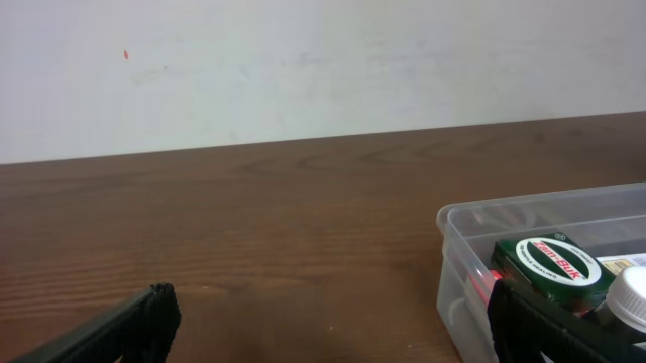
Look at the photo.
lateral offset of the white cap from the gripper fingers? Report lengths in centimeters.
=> Right by 15.2cm
